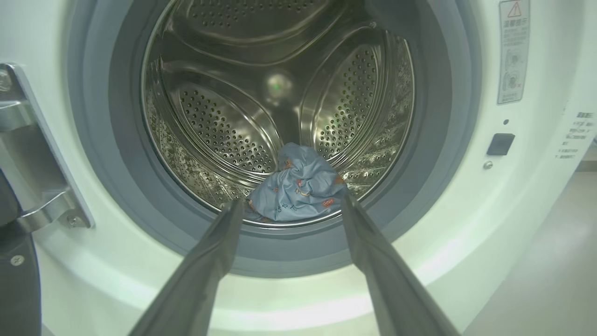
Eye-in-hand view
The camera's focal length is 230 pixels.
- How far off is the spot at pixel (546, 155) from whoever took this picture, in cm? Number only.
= 20.3
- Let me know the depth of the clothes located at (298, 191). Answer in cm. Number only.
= 33.2
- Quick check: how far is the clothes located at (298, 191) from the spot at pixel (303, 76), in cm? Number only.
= 28.9
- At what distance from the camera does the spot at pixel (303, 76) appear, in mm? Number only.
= 490
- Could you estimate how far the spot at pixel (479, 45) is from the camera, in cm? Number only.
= 16.8
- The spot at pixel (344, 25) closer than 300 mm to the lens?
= Nope.
